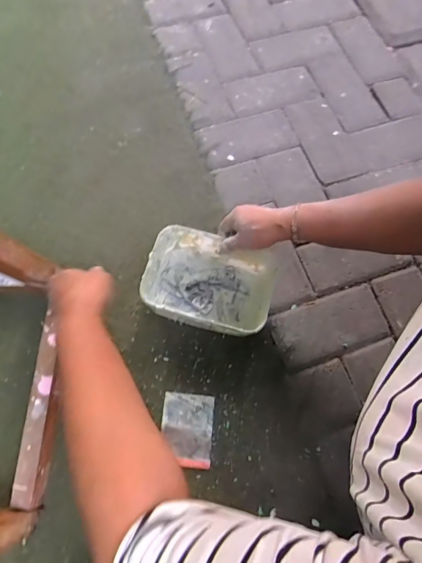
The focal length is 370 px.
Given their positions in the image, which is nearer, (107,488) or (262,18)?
(107,488)

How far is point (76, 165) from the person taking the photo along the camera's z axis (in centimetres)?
72.9

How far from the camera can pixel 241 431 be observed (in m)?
0.592

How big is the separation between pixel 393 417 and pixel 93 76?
0.857 meters

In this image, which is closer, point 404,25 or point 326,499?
point 326,499

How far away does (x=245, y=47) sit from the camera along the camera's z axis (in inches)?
35.47

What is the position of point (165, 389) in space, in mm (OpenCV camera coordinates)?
(-73, 174, 595)

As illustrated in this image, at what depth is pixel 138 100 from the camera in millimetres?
793

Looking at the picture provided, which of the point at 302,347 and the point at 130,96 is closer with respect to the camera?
the point at 302,347

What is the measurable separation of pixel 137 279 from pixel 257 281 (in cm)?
21.4

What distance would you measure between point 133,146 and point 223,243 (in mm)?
321

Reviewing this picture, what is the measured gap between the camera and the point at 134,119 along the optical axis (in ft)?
2.555

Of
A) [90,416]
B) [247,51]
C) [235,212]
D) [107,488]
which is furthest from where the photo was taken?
[247,51]

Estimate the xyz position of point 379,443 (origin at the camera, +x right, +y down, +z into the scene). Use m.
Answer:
(0.121, 0.116, 0.265)

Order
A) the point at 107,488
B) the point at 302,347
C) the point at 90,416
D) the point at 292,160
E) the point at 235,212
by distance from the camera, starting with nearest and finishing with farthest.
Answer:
1. the point at 107,488
2. the point at 90,416
3. the point at 235,212
4. the point at 302,347
5. the point at 292,160

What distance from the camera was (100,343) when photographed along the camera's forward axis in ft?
1.148

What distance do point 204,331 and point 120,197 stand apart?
0.994ft

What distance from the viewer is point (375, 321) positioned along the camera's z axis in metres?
0.674

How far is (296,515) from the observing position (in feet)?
1.863

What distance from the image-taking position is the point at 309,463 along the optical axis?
23.10 inches

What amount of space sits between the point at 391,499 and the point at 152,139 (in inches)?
28.35

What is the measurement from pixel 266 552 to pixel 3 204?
695 mm

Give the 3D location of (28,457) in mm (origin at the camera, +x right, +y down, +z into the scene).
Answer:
(-250, 240, 507)
